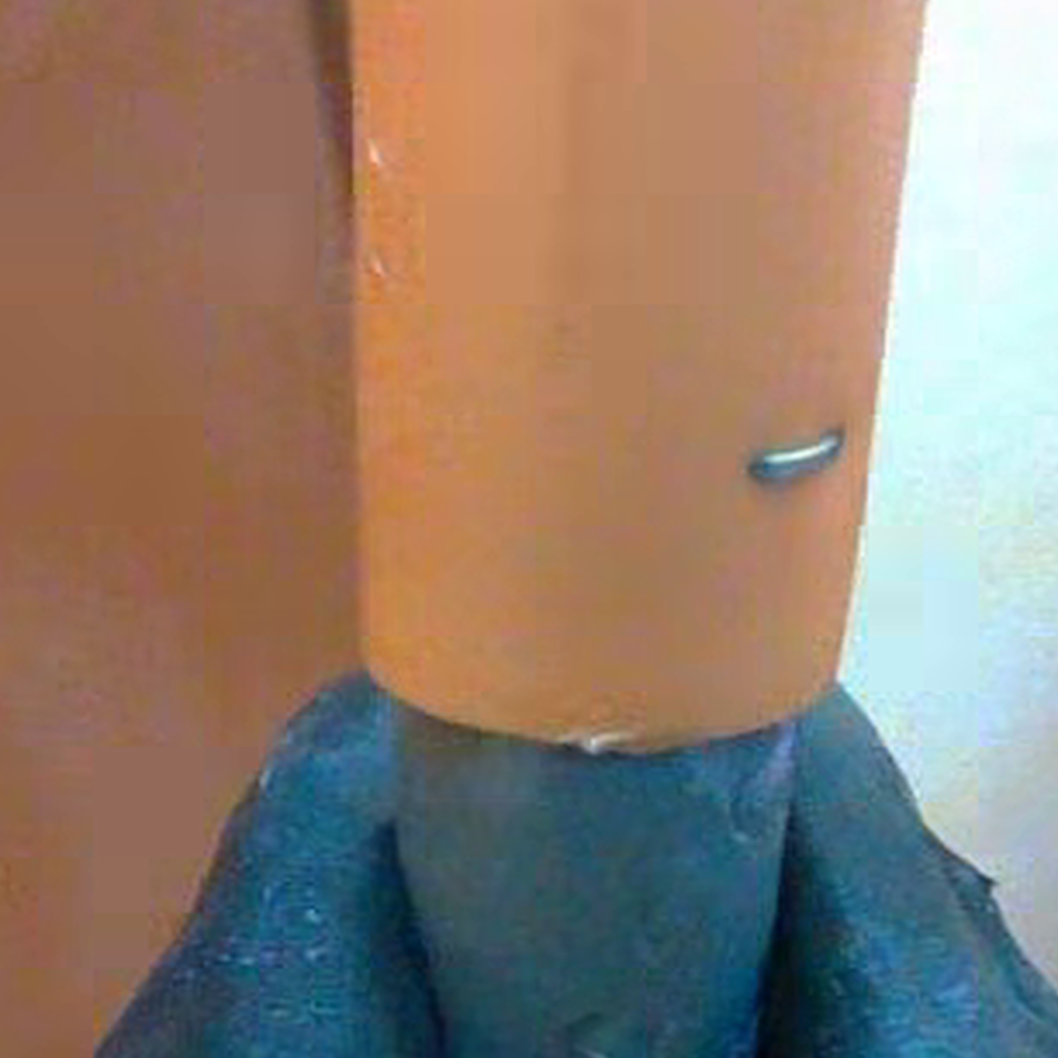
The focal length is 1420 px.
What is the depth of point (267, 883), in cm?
7.0
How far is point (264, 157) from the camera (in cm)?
28.8
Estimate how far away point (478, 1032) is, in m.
0.07
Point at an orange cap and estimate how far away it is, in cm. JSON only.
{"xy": [637, 274], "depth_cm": 5.5}
